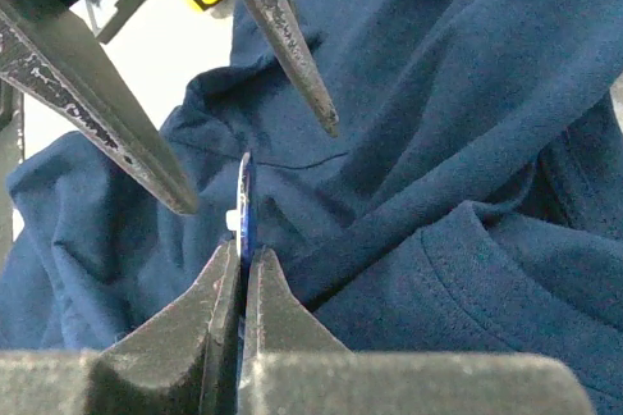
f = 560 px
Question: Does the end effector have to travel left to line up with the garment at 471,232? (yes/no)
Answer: no

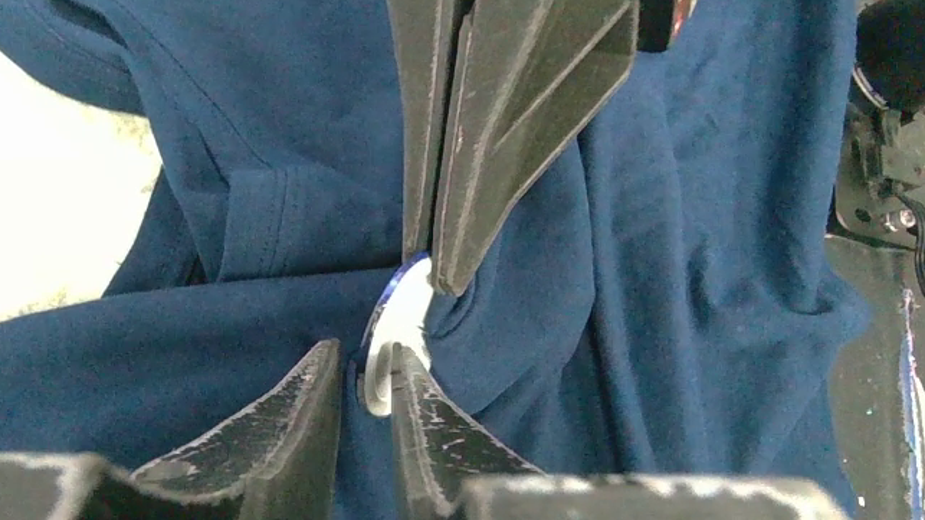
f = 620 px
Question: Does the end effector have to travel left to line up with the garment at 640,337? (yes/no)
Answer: no

